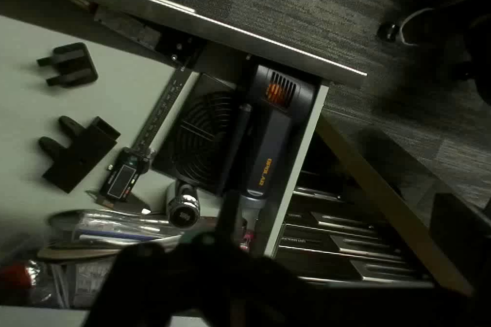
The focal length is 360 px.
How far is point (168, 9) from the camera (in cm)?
31.5
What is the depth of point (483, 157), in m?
1.764
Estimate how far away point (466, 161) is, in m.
1.743
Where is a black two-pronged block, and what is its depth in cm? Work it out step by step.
Pixel: (79, 156)
Edge pixels: (43, 178), (100, 117)
Size in pixels = √((100 - 43)² + (178 - 117)²) = 83 px
Real size ≈ 8.5 cm
Distance from the camera = focal length × real size / size in pixels = 360 × 8.5 / 83 = 36.9 cm
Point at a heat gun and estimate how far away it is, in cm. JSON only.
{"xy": [269, 149], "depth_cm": 40.1}
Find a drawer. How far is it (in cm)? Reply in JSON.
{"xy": [2, 105], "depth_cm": 36.2}
